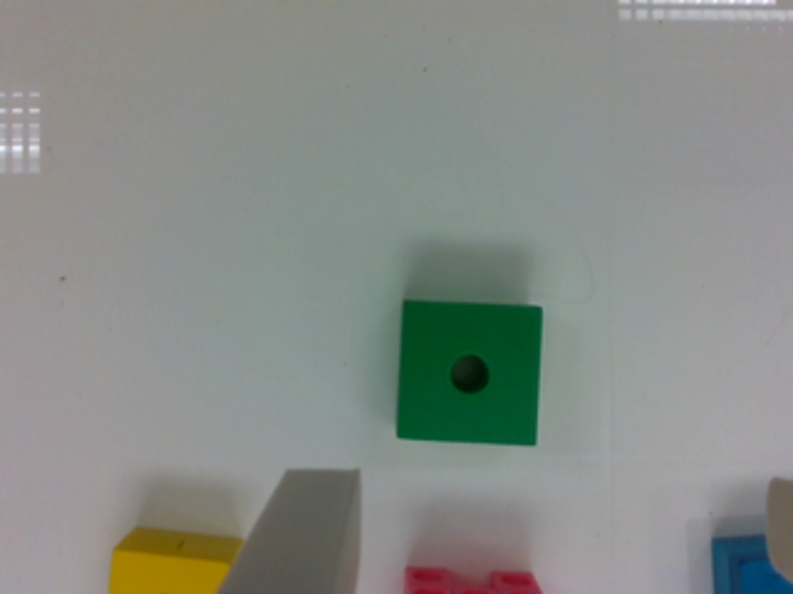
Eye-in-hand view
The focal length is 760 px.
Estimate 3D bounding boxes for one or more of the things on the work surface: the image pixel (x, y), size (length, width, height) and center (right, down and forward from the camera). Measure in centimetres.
1. green block: [469, 372]; [6.0, 6.0, 2.9]; [3.2, 3.2, 33.9] cm

